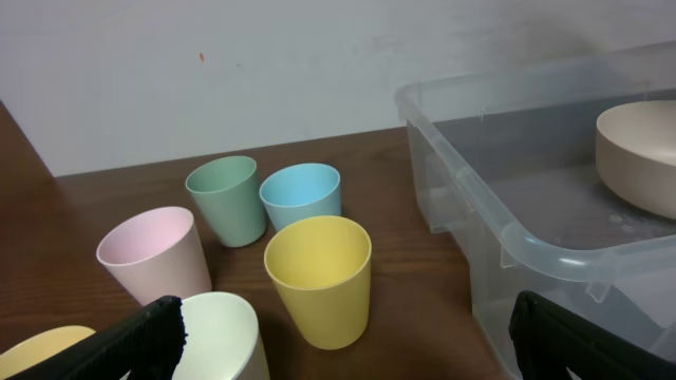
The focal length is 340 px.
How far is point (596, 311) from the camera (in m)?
0.164
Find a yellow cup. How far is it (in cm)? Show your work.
Location: (318, 252)
Opposite edges: (300, 220), (360, 334)
Span in the image = √((360 - 300)² + (334 - 220)²) = 129 px
Actual span ≈ 10.0 cm
Distance from the camera = focal length × actual span / span in the image = 340 × 10.0 / 129 = 26.4 cm
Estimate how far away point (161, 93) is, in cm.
55.6
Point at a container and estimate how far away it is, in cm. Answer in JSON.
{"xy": [477, 115], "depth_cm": 37.2}
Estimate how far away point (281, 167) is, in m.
0.538
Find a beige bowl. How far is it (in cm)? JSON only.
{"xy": [637, 125], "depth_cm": 37.4}
